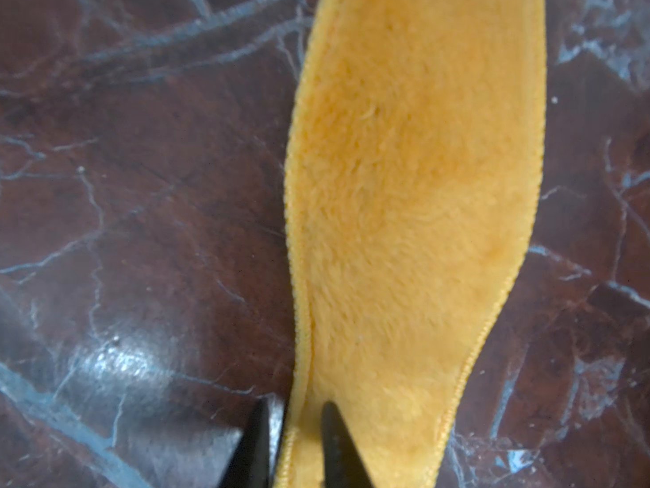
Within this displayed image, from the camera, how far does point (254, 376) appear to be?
92 millimetres

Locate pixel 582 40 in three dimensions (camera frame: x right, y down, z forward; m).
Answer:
(0.080, -0.060, 0.102)

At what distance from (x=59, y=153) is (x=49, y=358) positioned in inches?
2.09

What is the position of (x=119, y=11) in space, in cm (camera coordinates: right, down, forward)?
(-5.1, -5.4, 7.0)

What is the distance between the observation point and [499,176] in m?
0.098

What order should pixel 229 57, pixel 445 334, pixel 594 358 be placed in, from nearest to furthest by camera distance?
pixel 229 57
pixel 445 334
pixel 594 358

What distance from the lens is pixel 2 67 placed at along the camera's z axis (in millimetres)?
65

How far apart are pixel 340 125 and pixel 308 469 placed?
0.334 feet

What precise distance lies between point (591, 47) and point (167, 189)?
13.7 cm

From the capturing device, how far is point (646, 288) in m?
0.124

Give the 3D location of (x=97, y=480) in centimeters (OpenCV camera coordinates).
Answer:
(-7.0, 6.8, 8.5)

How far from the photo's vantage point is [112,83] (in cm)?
7.2

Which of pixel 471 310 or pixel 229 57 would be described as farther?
pixel 471 310

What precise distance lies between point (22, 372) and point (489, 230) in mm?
144

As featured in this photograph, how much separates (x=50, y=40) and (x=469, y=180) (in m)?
0.117

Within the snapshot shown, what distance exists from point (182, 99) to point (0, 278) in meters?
0.066

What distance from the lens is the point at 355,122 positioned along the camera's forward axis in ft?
0.278

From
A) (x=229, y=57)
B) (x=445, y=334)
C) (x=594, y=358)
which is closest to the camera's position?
(x=229, y=57)

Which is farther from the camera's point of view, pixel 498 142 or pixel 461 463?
pixel 461 463

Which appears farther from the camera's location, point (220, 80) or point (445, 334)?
point (445, 334)

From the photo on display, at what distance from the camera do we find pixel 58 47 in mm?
68

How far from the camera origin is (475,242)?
9.9 centimetres

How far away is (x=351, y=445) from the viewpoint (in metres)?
0.074
